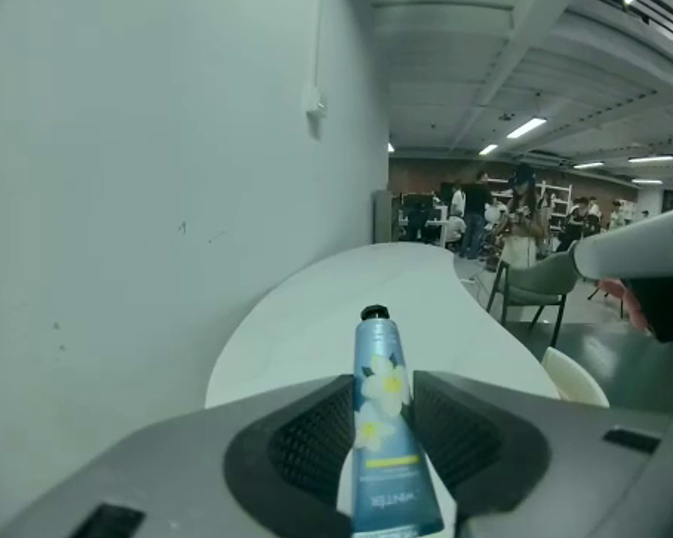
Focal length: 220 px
The spot at pixel (191, 254) and the spot at pixel (435, 151): which of them is farther from the lens? The spot at pixel (435, 151).
Report the depth value at the spot at pixel (260, 380). 32.0 centimeters.
Estimate the camera's range to the spot at pixel (583, 184). 308.4 centimeters.
Distance from the spot at pixel (191, 254) to the spot at pixel (260, 380)? 25.6 centimeters.
